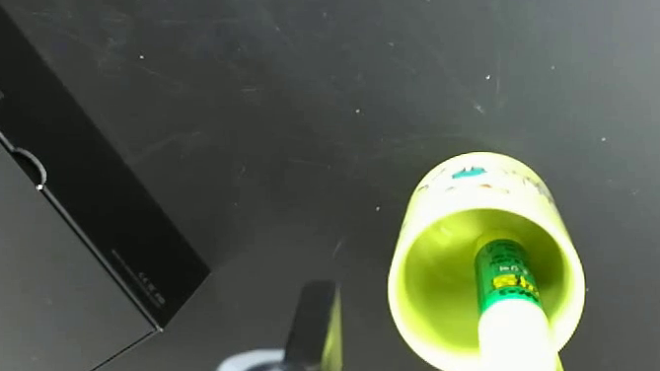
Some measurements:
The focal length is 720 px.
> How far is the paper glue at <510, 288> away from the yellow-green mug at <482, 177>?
~0.05 meters
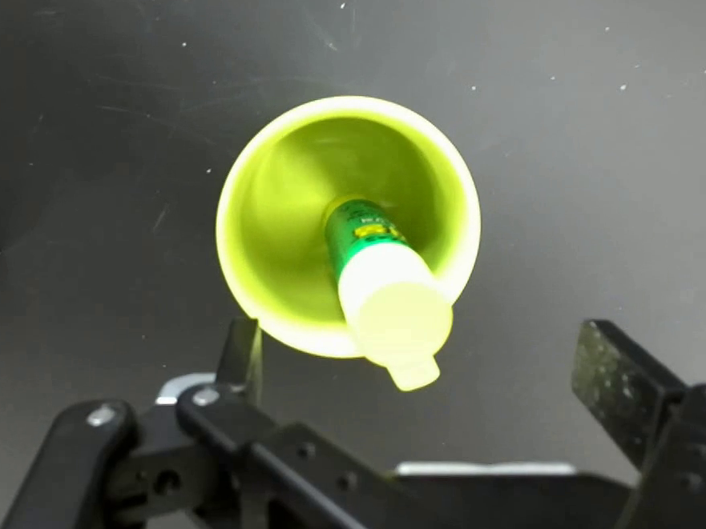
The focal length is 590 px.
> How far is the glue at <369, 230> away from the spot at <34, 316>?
~0.19 meters
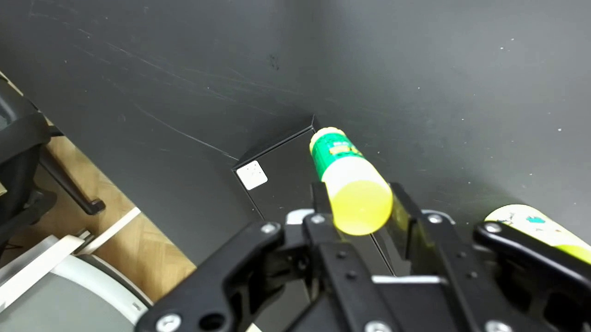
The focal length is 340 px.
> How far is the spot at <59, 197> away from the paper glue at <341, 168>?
~1.55 meters
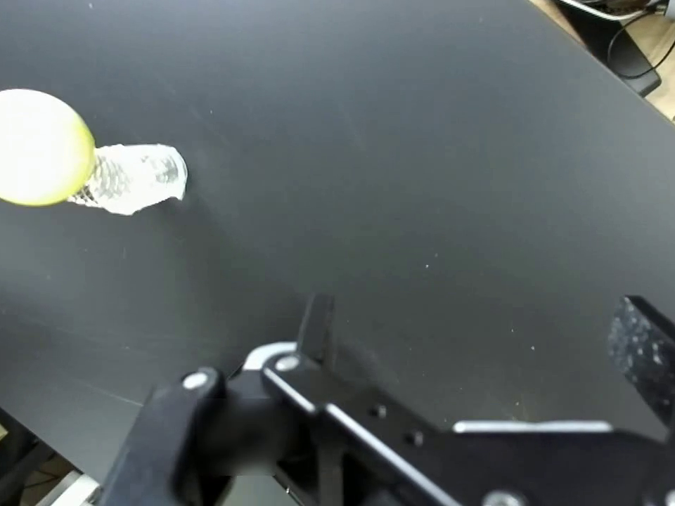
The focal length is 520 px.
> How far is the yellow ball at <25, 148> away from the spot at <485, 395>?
~0.41 meters
